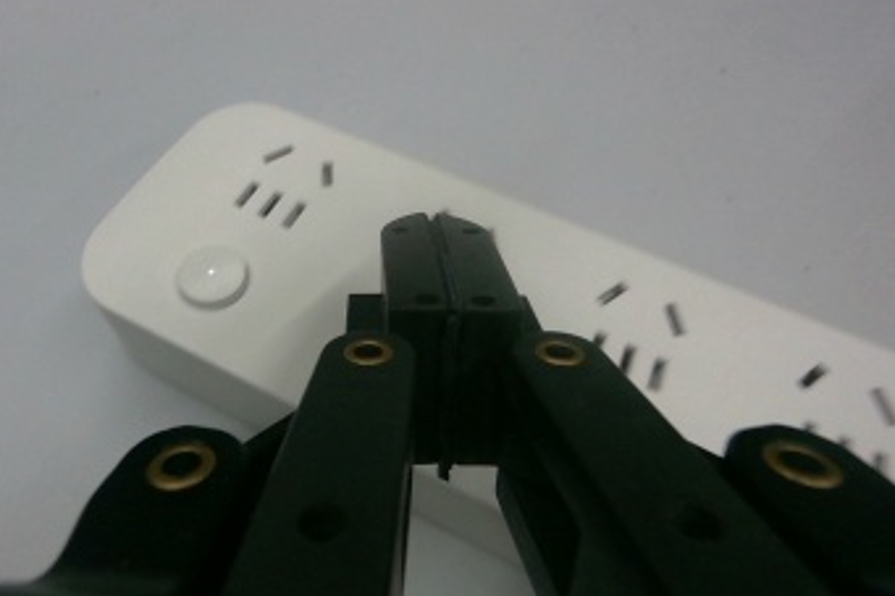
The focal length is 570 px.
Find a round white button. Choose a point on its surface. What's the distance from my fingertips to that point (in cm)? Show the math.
Where the fingertips would meet: at (442, 301), depth ≈ 11.2 cm
Round white button: at (211, 279), depth ≈ 12.1 cm
Forward = object depth − fingertip depth = 12.1 − 11.2 = 0.9 cm
Right of the fingertips ≈ -4.8 cm
Down from the fingertips ≈ -0.5 cm
Distance = √(forward² + right² + down²) = √(0.9² + (-4.8)² + (-0.5)²) = 4.9 cm
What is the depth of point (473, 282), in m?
0.089
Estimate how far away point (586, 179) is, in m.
0.183
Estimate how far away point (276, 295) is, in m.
0.121
